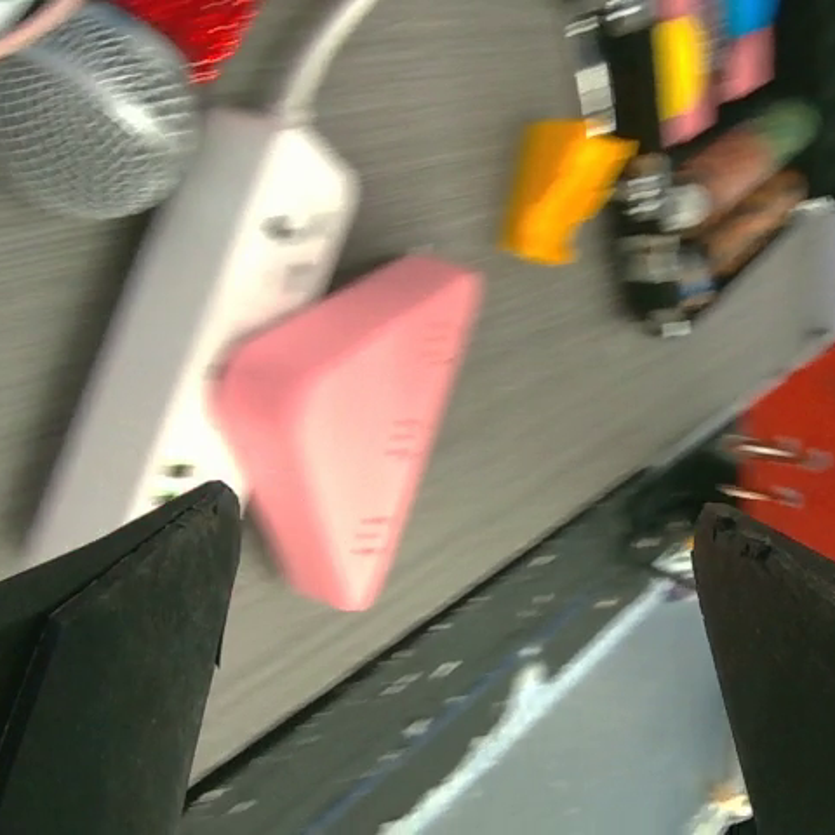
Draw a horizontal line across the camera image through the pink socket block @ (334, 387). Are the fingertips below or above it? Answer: below
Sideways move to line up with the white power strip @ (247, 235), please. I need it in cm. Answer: left 6.8 centimetres
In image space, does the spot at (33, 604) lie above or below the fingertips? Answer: below
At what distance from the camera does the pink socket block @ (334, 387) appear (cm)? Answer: 23.7 centimetres
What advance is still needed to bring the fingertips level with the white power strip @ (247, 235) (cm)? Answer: 10.5 centimetres
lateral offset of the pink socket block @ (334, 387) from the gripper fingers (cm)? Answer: left 4.4 centimetres
